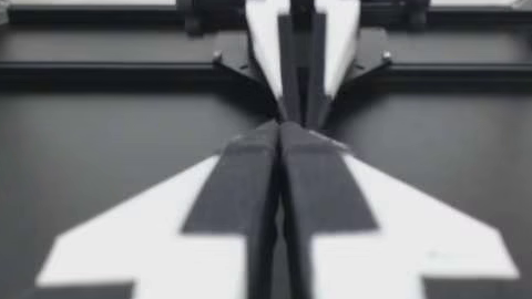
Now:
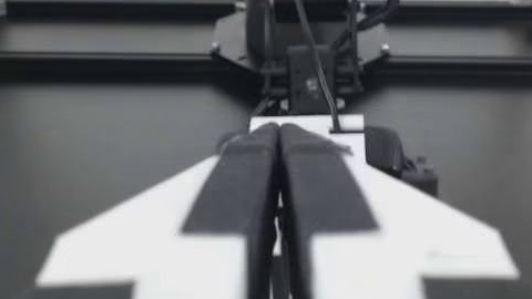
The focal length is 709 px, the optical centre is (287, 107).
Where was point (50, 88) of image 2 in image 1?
[52, 98]
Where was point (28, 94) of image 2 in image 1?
[30, 104]
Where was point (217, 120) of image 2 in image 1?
[220, 129]
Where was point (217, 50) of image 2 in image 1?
[219, 59]
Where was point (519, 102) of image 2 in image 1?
[521, 109]
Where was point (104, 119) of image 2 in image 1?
[106, 129]
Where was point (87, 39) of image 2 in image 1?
[88, 47]
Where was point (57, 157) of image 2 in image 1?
[59, 169]
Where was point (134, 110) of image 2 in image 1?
[136, 120]
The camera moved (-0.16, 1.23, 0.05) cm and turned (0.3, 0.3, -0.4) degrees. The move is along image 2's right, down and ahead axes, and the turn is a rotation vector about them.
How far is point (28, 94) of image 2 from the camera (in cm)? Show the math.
Same point in image 1: (30, 104)
Lens distortion: small
Corrected for the turn = (30, 104) rotated by (-0.3, -0.3, 0.4) degrees = (26, 106)
Shift in y = 106 − 94 = 12 px
Pixels from centre = 106 − 107 = -1 px
Depth = (focal length × move down − pixels from centre × move ahead) / shift = (709 × 1.23 − (-1) × 0.05) / 12 = (872.07 − (-0.05)) / 12 = 872.12 / 12 = 72.7 cm
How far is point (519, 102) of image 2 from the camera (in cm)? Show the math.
Same point in image 1: (521, 109)
Lens distortion: small
Corrected for the turn = (521, 109) rotated by (-0.3, -0.3, 0.4) degrees = (517, 114)
Shift in y = 114 − 102 = 12 px
Pixels from centre = 114 − 107 = 7 px
Depth = (focal length × move down − pixels from centre × move ahead) / shift = (709 × 1.23 − 7 × 0.05) / 12 = (872.07 − 0.35) / 12 = 871.72 / 12 = 72.6 cm
